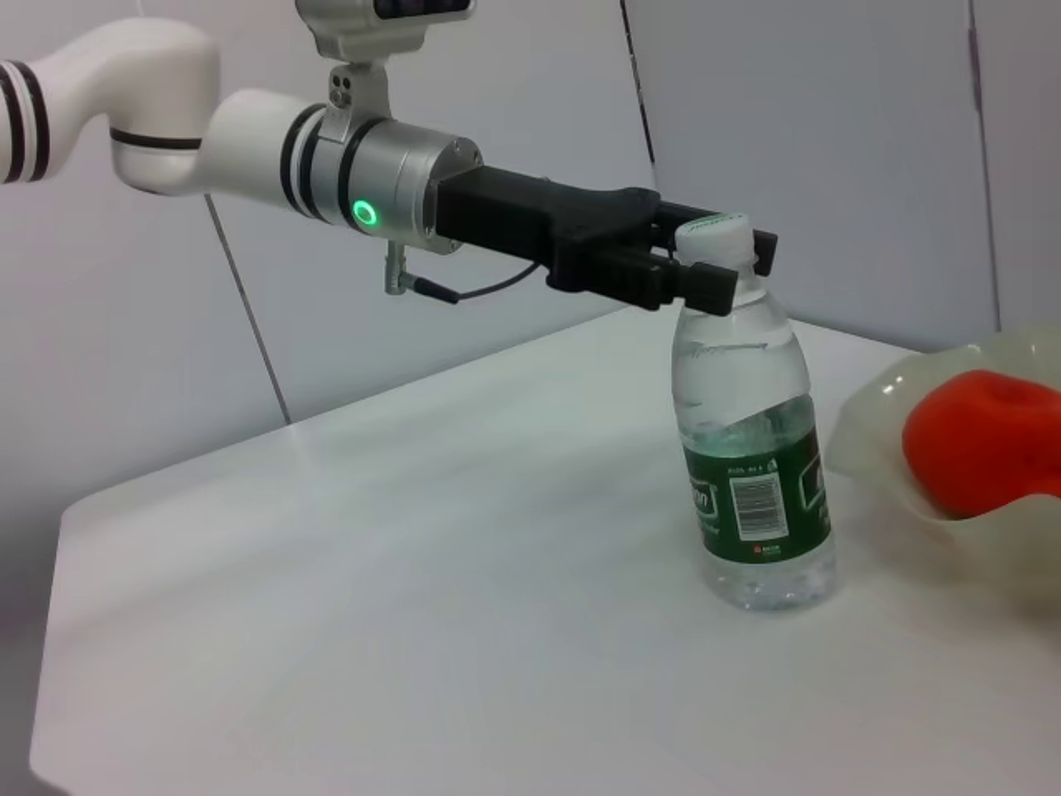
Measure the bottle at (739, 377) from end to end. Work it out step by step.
Real size: about 18.4 cm
Edges: (713, 217), (778, 609)
Size in pixels = sqrt((778 - 713)^2 + (609 - 217)^2) = 397 px
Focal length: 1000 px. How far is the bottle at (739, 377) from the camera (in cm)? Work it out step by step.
Depth = focal length * real size / size in pixels = 1000 * 18.4 / 397 = 46.3 cm
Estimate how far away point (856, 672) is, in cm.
41.3
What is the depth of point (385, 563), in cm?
60.6
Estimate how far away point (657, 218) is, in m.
0.45
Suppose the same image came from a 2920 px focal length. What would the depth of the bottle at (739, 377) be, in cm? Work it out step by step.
Depth = focal length * real size / size in pixels = 2920 * 18.4 / 397 = 135.3 cm
